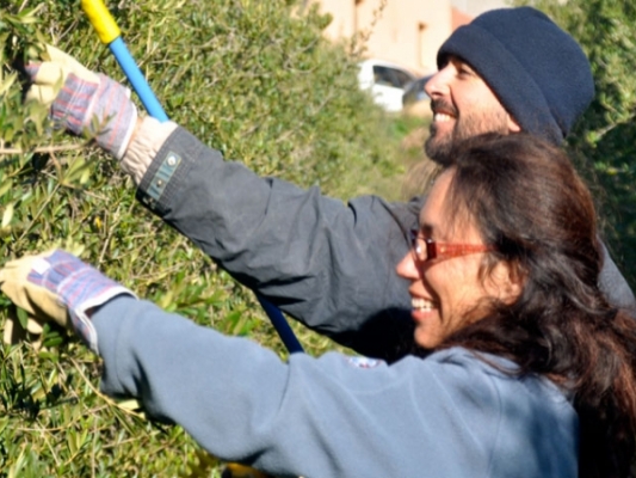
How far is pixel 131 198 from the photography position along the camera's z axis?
138 inches

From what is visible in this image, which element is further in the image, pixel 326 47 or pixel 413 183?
pixel 326 47

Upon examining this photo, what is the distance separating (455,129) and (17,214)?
53.0 inches

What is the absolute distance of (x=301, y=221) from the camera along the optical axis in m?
3.07

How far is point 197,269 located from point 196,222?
1.72 meters

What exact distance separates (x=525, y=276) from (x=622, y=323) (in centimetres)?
25

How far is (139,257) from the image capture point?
3803mm

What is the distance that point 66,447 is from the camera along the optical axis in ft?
9.12

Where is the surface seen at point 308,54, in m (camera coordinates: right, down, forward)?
(-0.06, -1.14, 7.84)

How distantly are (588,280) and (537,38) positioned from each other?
3.94ft

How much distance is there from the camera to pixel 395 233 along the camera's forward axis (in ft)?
10.5

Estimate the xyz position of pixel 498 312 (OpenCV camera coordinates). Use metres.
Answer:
(0.34, 0.14, 2.38)

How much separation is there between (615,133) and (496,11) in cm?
362

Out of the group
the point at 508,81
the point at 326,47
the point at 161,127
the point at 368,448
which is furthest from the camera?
the point at 326,47

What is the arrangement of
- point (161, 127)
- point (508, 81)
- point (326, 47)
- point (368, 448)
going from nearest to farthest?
1. point (368, 448)
2. point (161, 127)
3. point (508, 81)
4. point (326, 47)

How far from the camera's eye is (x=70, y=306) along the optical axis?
201 cm

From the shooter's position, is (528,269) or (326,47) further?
(326,47)

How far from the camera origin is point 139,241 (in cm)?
384

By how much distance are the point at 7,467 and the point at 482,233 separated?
38.9 inches

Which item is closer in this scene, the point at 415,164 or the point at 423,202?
the point at 423,202

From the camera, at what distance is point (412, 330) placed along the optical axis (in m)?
3.10

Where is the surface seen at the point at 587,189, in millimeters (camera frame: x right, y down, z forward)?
(553, -102, 2594)

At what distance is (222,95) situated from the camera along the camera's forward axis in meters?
5.26
